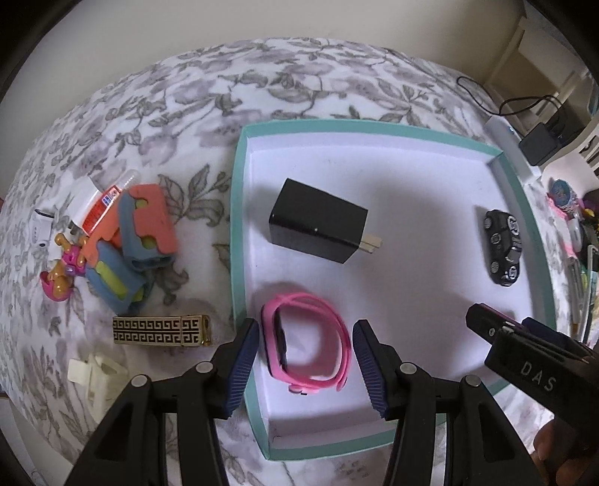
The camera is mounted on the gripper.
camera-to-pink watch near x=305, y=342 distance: 138 millimetres
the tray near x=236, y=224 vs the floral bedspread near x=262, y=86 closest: the tray
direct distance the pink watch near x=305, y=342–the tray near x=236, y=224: 84 millimetres
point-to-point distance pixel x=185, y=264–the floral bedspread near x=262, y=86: 216 millimetres
